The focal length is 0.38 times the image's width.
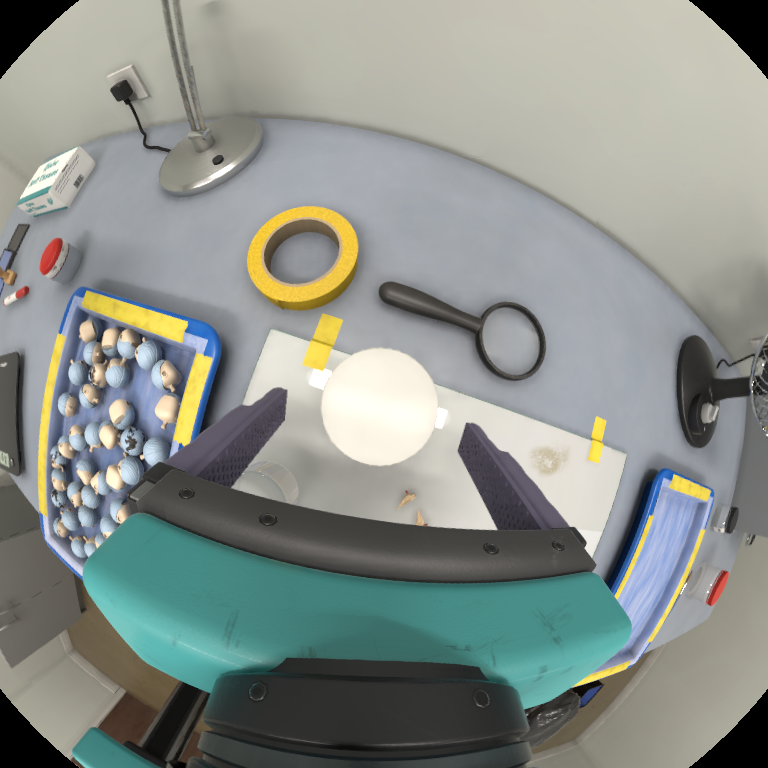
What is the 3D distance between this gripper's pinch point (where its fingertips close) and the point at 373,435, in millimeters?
10

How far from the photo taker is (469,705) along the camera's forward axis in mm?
22

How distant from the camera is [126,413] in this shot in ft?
0.75

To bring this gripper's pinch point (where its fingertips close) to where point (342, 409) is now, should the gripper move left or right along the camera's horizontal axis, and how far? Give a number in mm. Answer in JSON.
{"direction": "left", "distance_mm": 23}

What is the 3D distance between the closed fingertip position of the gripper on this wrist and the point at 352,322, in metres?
0.12

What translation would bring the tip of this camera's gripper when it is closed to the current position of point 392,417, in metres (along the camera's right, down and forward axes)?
(0.012, -0.003, 0.004)

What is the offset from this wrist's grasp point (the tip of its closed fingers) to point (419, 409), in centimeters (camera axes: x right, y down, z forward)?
(3.2, -0.8, 0.6)

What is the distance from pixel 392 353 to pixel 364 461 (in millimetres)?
81

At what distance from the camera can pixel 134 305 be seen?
0.753 feet

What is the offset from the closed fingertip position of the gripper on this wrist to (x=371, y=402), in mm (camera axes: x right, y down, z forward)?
(-3, -14, 4)

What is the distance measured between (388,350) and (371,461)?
8.1 cm

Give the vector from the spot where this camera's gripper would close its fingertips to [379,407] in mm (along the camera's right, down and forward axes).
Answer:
(3, -10, 4)

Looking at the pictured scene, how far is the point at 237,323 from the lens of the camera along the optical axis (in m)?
0.27

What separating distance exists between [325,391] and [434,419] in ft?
0.27

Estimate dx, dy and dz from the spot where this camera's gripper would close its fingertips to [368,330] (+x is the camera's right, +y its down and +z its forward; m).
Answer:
(-0.009, -0.079, 0.077)

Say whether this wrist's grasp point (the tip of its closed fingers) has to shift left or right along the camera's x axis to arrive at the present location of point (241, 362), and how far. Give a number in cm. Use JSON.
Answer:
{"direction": "left", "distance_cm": 13.6}

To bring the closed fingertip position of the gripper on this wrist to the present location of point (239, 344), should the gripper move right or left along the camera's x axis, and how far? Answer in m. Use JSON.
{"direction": "left", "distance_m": 0.139}

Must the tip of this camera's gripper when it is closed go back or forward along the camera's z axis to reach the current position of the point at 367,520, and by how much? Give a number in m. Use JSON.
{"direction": "back", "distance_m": 0.134}

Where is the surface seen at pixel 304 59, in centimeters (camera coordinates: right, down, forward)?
(-10.0, -41.0, 19.9)

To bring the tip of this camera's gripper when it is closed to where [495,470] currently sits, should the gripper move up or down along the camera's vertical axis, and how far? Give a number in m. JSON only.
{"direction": "down", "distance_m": 0.019}
